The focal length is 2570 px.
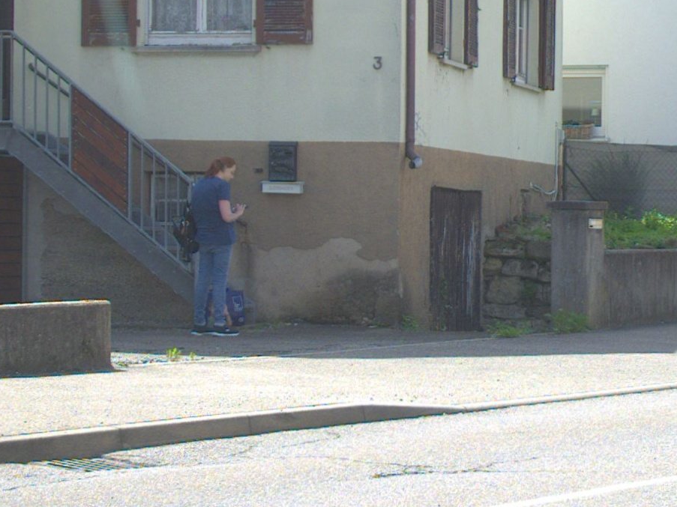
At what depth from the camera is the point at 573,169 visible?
32509 mm

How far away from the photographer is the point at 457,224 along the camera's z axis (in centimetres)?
2580

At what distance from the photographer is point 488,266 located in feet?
89.0

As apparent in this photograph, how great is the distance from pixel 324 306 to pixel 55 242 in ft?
9.09

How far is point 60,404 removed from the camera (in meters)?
15.4

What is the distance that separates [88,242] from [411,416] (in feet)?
32.0

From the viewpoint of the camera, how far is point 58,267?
82.9 ft

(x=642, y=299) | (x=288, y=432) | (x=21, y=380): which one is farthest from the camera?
(x=642, y=299)

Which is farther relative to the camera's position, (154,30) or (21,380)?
(154,30)

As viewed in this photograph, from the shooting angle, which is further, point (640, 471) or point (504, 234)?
point (504, 234)

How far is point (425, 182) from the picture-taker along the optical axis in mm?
24403

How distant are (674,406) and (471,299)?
30.3 ft

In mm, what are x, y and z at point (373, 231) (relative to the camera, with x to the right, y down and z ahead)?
(337, -205, 24477)

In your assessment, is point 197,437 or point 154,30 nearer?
point 197,437

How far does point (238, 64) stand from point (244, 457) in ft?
36.4

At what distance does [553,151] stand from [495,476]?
60.8 ft

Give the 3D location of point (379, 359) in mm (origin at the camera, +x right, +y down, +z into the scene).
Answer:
(318, 821, 19996)

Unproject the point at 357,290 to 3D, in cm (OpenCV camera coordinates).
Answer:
(19, 35, 2454)

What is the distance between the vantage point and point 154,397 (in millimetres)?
16037

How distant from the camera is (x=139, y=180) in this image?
23.9 metres

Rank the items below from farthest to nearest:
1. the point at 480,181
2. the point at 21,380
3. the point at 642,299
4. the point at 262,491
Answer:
the point at 480,181
the point at 642,299
the point at 21,380
the point at 262,491

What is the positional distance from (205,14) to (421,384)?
809 centimetres

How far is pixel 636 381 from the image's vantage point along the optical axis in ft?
62.4
